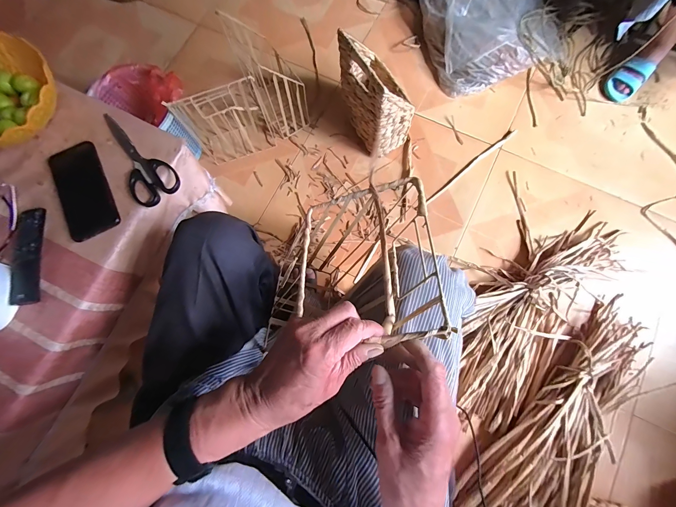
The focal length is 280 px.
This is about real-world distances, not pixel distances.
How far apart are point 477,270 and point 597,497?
62.3 cm

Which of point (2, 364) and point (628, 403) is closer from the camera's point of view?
point (2, 364)

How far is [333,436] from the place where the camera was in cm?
34.9

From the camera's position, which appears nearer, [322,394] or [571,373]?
[322,394]

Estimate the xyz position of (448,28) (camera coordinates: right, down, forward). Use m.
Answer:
(0.357, -0.723, 0.918)

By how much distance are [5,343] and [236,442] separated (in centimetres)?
41.7

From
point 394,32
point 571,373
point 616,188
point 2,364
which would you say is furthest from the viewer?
point 394,32

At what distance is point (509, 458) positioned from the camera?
0.713m

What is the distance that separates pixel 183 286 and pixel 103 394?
1.234 ft

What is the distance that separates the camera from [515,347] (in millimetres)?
774

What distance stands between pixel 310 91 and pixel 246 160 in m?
0.332

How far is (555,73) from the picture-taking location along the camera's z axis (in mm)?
953

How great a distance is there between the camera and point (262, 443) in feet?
1.111

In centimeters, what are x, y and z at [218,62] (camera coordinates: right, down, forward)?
(-43.5, -69.8, 104.1)

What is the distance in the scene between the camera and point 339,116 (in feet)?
3.163

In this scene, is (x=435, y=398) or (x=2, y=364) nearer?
(x=435, y=398)

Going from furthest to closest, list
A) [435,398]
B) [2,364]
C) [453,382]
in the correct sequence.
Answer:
[2,364], [453,382], [435,398]

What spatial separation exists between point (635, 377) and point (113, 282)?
1240 mm

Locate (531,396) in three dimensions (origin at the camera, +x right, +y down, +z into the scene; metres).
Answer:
(0.516, 0.382, 0.758)

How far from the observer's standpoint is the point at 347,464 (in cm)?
32.8

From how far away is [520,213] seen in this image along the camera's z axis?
2.922 feet

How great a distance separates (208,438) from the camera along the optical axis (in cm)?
25.8

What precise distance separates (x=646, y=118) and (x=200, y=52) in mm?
1534
